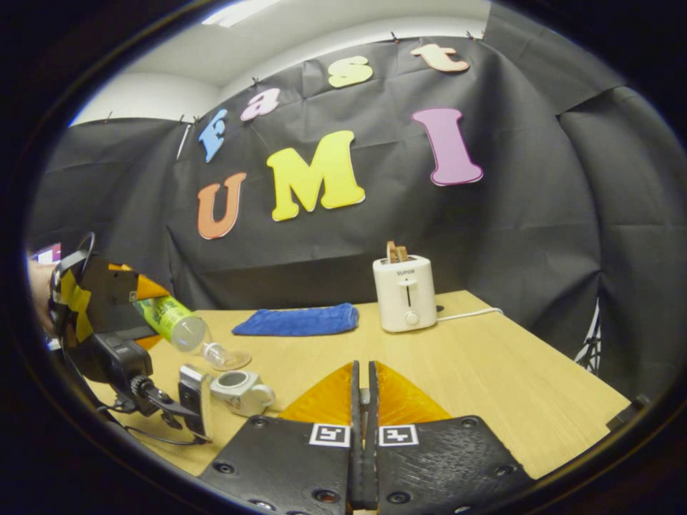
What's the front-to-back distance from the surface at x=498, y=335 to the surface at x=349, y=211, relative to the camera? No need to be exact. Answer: 15 in
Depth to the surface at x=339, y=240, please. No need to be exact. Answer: 29 in
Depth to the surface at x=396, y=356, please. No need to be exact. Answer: 14 in
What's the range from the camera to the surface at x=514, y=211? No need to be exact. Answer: 20 in
